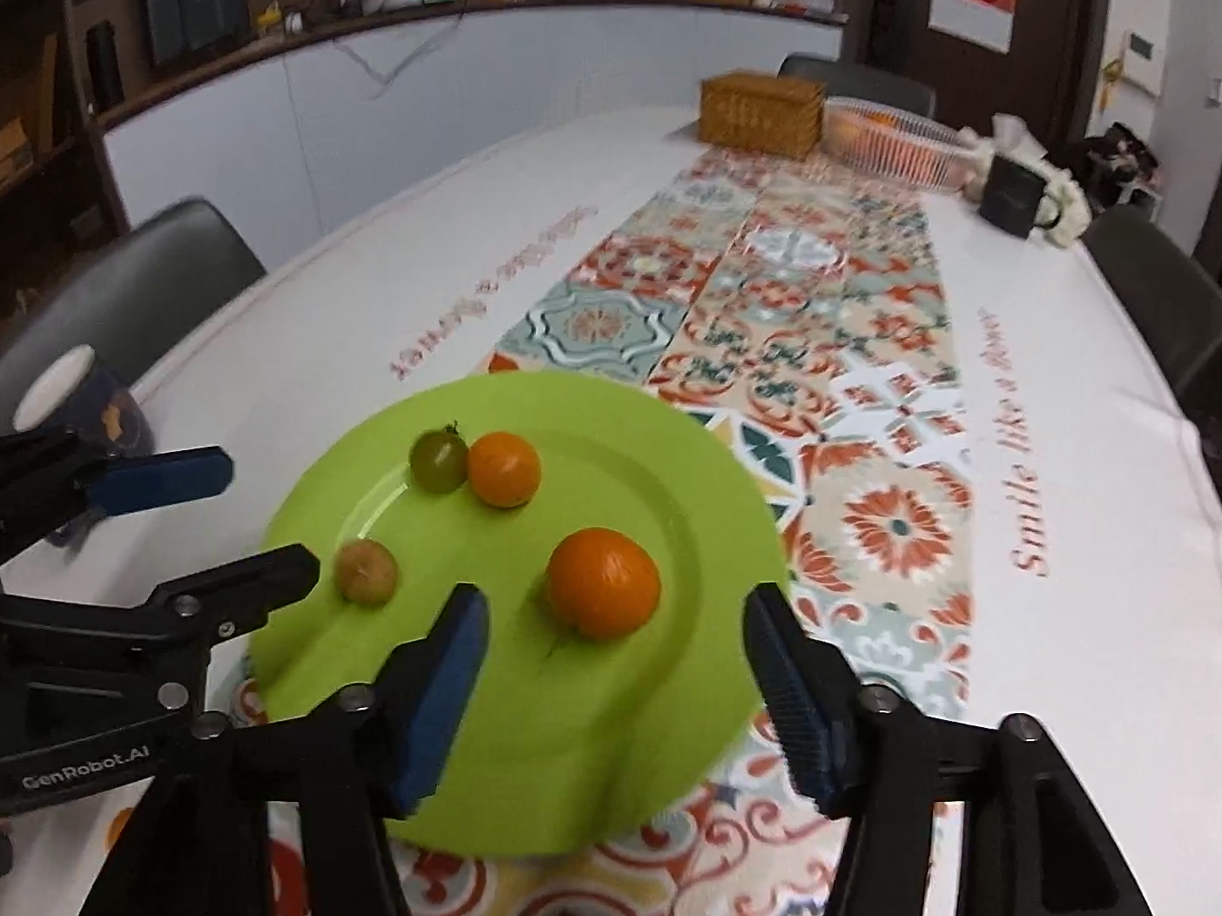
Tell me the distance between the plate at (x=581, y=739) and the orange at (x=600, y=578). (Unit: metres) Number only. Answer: 0.057
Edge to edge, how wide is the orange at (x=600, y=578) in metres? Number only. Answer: 0.041
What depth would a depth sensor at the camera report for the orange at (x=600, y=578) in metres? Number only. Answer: 0.175
